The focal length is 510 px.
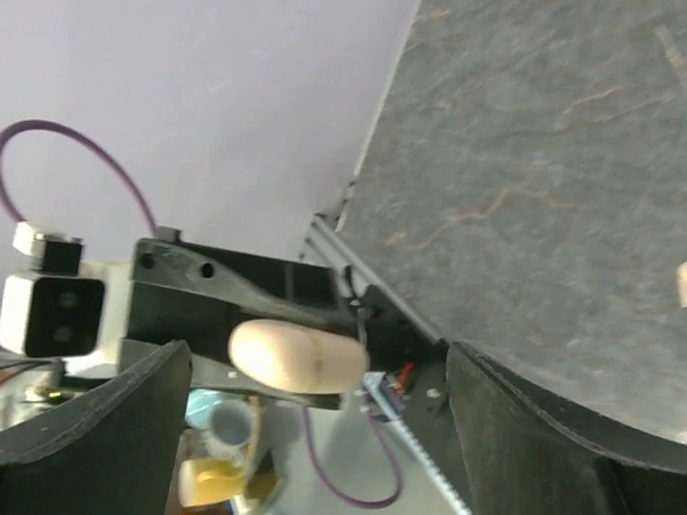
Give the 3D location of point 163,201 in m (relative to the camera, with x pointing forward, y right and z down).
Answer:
(0.735, -0.261, -0.081)

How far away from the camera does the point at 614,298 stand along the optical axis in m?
0.412

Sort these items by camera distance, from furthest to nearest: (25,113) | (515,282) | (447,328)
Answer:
(25,113), (447,328), (515,282)

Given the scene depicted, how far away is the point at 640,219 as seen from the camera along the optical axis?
15.89 inches

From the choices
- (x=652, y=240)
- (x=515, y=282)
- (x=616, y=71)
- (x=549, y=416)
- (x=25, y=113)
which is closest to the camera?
(x=549, y=416)

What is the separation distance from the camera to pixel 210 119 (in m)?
0.714

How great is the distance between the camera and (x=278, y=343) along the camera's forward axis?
18.1 cm

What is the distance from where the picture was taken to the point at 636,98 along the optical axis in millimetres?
421

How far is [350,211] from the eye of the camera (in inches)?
30.10

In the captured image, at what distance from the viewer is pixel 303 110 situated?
76.6 centimetres

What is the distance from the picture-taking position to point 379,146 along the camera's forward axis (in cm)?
72.4

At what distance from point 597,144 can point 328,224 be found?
45.2 cm

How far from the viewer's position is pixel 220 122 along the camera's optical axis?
72.2 centimetres

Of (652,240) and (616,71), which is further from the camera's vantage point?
(616,71)

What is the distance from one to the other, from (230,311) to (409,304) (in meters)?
0.390

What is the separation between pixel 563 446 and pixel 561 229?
1.375 ft

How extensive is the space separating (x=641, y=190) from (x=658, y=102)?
6.8 cm

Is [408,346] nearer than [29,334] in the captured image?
No

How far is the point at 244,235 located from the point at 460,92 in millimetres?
397

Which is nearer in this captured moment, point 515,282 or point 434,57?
point 515,282

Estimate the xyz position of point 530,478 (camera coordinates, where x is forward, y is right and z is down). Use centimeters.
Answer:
(8.9, 3.3, 3.9)

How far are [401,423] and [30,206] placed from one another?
55.3 centimetres

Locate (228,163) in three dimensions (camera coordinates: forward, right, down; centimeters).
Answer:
(75.3, -16.9, -13.8)
